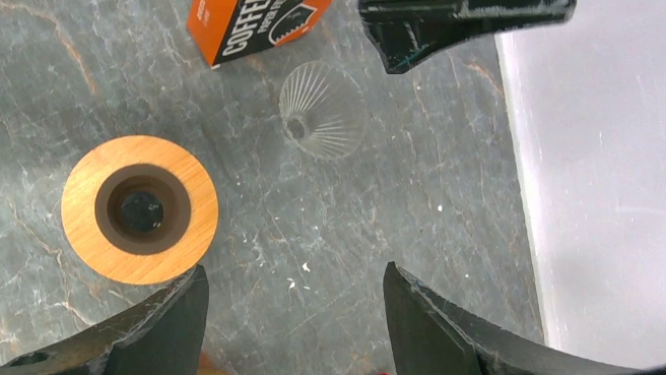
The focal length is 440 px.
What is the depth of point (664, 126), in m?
0.484
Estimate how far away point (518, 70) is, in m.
0.627
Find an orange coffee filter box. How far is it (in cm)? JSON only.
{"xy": [241, 23], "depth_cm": 39.1}
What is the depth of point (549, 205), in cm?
62.1
